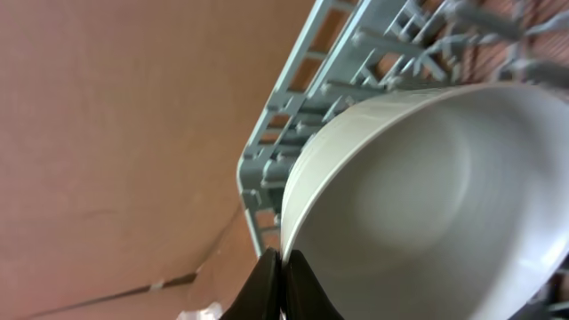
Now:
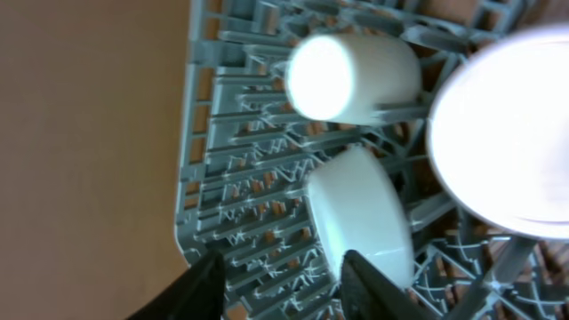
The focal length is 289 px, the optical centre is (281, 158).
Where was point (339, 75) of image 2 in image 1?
out of view
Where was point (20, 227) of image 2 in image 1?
[73, 104]
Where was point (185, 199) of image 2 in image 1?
[264, 132]
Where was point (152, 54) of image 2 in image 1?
out of view
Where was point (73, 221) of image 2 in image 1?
[131, 116]
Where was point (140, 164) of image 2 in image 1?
[223, 71]
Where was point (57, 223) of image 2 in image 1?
[114, 113]
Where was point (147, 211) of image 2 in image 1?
[213, 128]
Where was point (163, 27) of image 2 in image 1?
out of view
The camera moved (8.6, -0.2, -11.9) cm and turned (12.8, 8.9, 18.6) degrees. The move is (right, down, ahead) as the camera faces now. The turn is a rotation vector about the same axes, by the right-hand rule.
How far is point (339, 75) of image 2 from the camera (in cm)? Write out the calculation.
Same point in image 1: out of view, so can't triangulate
Depth ≈ 18.3 cm
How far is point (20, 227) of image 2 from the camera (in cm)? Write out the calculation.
Same point in image 1: (73, 104)
Lens distortion: small
With the camera's turn undone = (73, 104) rotated by (-12.8, -8.9, -18.6) degrees = (-3, 253)
Shift in y = 253 − 227 = 26 px
Pixels from centre = 253 − 158 = 95 px
Depth = (focal length × move down − pixels from centre × move ahead) ÷ shift = (289 × (-0.2) − 95 × (-11.9)) ÷ 26 = (-57.8 − (-1130.5)) ÷ 26 = 1072.7 ÷ 26 = 41.3 cm
